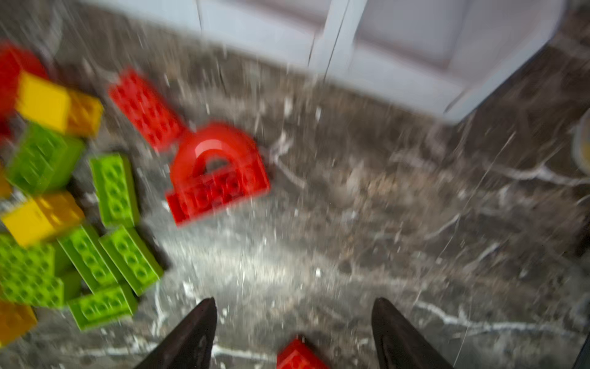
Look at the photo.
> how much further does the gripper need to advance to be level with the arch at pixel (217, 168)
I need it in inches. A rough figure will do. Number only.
5
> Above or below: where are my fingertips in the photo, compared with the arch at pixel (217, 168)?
Below
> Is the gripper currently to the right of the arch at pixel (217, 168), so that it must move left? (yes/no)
Yes
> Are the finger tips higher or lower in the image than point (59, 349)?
Higher
